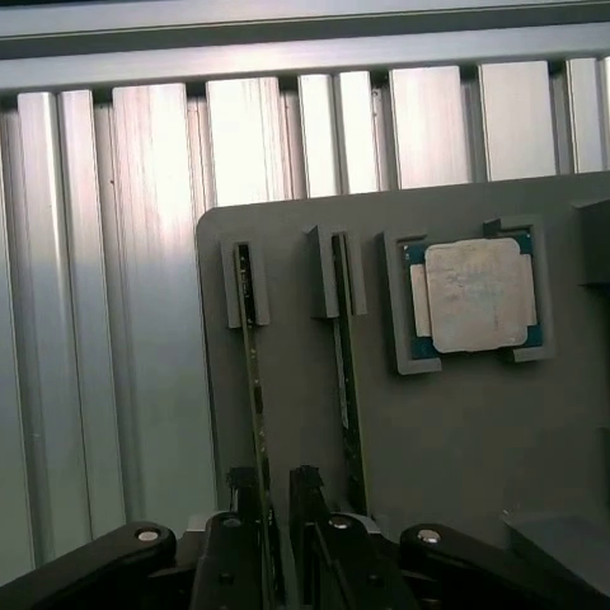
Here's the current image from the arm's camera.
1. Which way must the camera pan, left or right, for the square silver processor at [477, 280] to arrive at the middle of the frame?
right
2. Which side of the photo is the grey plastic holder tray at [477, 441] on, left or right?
right
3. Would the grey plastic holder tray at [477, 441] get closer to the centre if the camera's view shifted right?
yes
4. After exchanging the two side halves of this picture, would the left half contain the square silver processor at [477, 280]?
yes
